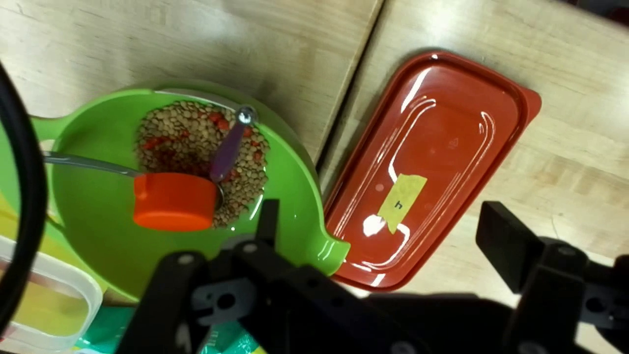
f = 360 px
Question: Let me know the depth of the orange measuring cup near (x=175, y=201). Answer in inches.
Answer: About 10.9 inches from the camera.

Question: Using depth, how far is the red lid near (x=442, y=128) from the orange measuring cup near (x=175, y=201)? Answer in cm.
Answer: Roughly 21.9 centimeters.

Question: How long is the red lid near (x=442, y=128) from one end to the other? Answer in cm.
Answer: It measures roughly 20.8 centimeters.

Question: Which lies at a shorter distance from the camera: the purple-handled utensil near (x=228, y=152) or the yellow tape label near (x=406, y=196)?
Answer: Pretty sure it's the purple-handled utensil.

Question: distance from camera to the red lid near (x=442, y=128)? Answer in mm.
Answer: 293 millimeters from the camera.

